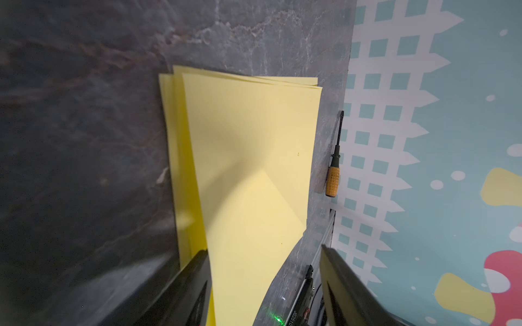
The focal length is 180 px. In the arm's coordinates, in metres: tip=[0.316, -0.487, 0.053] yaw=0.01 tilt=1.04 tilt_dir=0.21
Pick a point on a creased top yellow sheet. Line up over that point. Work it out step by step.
Creased top yellow sheet: pixel (248, 140)
Spot straight below the gripper: (216, 237)
Error right in the picture ≈ 0.031 m
Error up in the picture ≈ 0.052 m
Picture right, in the arm's axes = (cos(yaw), sin(yaw)) = (cos(0.01), sin(0.01)) = (1.000, 0.010)
Picture up, in the arm's axes = (-sin(yaw), cos(yaw)) = (-0.010, 1.000)
Move = error right × picture right + error up × picture up = 0.031 × (1.000, 0.010) + 0.052 × (-0.010, 1.000) = (0.030, 0.052) m
Target = tip + move = (0.316, -0.487) + (0.030, 0.052) = (0.346, -0.435) m
Distance to move = √(0.030² + 0.052²) = 0.060 m
Lined up already (within 0.02 m)? 0.060 ≥ 0.02, so no
